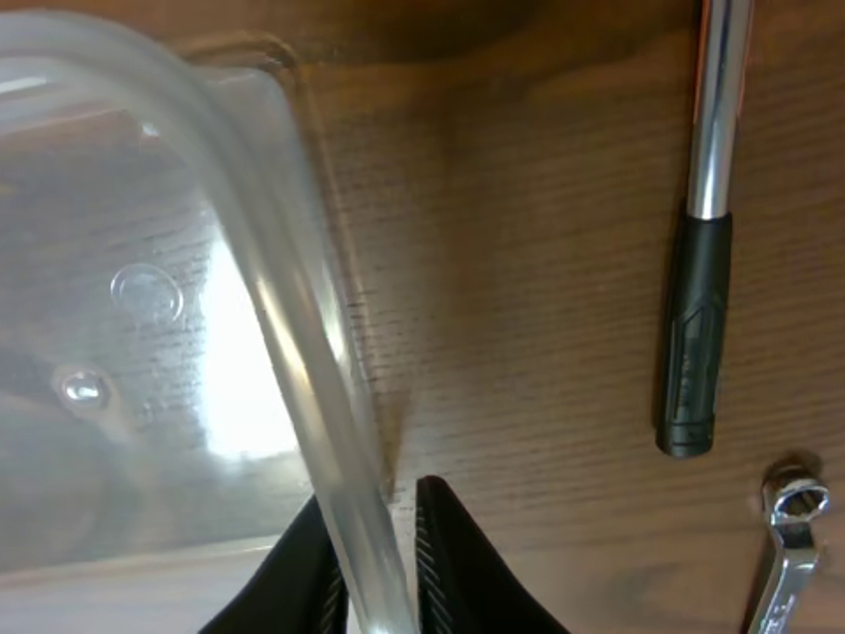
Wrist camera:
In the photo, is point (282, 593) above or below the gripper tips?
below

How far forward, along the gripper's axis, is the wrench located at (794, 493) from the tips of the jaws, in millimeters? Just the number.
81

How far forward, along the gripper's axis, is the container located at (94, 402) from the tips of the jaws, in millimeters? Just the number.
81

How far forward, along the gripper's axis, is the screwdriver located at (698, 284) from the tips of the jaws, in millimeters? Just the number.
73

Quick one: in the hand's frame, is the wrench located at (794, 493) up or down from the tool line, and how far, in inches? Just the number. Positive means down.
2.6

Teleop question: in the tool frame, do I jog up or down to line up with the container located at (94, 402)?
down

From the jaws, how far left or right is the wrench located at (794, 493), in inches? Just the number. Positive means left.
-5.7

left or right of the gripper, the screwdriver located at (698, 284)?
right

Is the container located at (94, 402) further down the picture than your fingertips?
no

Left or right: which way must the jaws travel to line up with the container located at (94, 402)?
left

